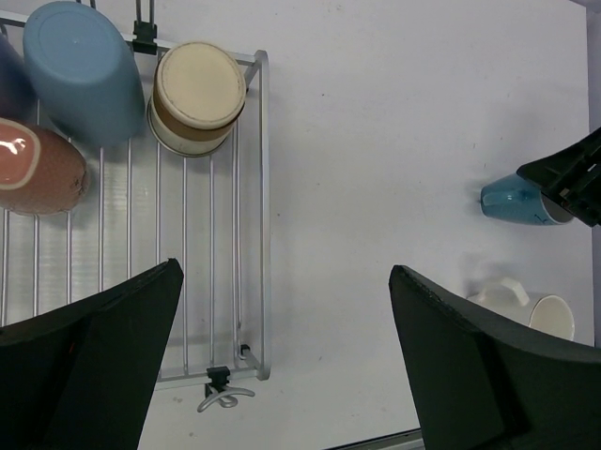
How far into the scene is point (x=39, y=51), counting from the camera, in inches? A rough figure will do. 8 inches
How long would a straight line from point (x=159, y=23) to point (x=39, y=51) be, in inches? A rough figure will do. 8 inches
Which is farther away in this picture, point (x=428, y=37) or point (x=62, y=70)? point (x=428, y=37)
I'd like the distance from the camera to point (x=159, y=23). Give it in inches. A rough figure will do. 15 inches
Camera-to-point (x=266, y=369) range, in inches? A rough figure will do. 13 inches
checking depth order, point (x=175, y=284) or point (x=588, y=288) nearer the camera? point (x=175, y=284)
